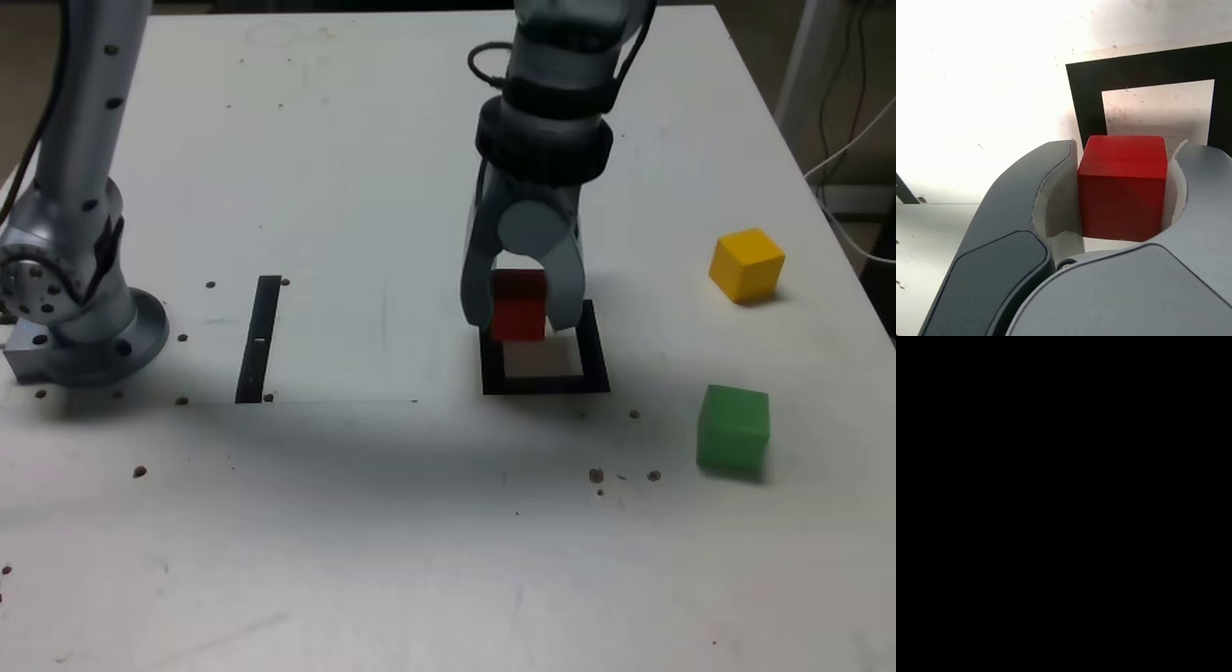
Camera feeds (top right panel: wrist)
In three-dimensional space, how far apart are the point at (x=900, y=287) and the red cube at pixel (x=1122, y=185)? 435 millimeters
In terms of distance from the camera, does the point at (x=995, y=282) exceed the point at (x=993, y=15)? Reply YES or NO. NO
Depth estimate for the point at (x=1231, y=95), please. 145 millimeters
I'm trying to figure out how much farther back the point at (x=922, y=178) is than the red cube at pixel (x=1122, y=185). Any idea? 131 millimeters
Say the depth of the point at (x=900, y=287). 411 millimeters
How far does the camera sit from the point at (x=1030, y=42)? 151 millimeters
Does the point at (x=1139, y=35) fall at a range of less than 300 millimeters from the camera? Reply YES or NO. YES
